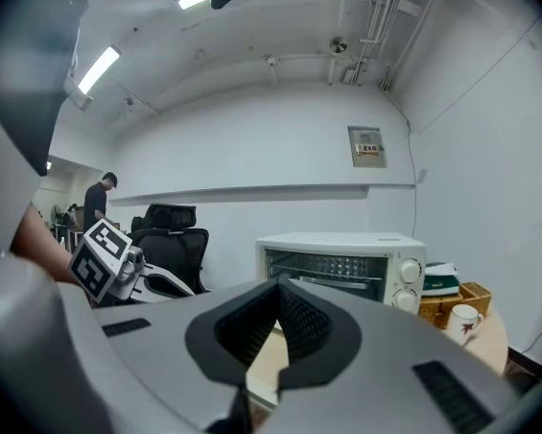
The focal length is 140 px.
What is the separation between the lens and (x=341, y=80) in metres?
1.468

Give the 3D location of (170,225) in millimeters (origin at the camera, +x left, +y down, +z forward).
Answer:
(628, 57, 807)

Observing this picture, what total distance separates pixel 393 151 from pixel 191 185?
2724 mm

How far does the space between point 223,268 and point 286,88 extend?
2.684m

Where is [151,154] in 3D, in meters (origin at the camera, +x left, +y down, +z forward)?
(2.210, -1.111, 2.086)

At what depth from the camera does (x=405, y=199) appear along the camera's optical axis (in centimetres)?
135.5

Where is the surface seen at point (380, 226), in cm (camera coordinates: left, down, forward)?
(-126.3, 12.1, 143.2)

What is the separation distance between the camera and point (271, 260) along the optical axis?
0.429 metres

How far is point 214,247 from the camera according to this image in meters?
1.909

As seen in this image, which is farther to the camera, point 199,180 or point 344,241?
point 199,180

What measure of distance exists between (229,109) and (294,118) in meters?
0.989

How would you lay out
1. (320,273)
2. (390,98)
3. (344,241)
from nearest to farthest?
(344,241) → (320,273) → (390,98)

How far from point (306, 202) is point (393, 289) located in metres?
1.496

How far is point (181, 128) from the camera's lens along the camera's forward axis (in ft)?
6.391

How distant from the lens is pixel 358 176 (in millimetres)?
1458

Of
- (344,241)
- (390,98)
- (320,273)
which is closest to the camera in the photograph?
(344,241)

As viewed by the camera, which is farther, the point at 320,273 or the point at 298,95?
the point at 298,95

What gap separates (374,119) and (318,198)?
1.335 metres

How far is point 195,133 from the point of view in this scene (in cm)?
188.2

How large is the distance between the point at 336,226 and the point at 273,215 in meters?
0.755

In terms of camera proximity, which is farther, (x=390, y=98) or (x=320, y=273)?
(x=390, y=98)

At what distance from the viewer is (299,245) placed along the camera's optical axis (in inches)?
13.92

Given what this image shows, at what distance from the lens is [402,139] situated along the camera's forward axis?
4.337 feet
